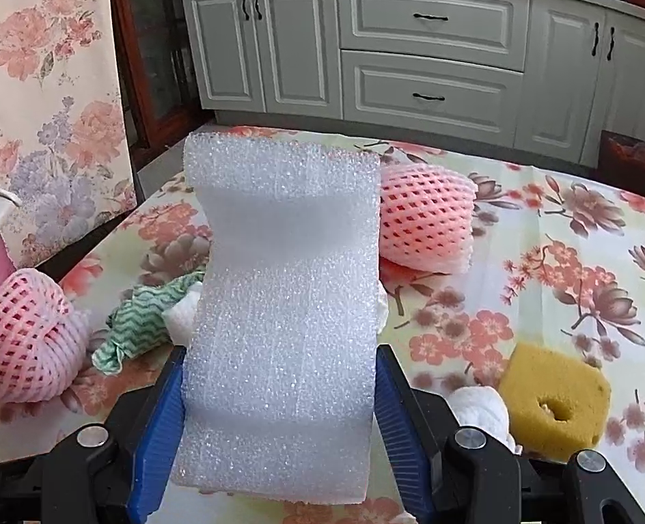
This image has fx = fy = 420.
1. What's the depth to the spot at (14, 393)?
20.1 cm
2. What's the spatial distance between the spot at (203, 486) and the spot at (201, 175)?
8.3 cm
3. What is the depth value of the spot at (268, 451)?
9.6 cm
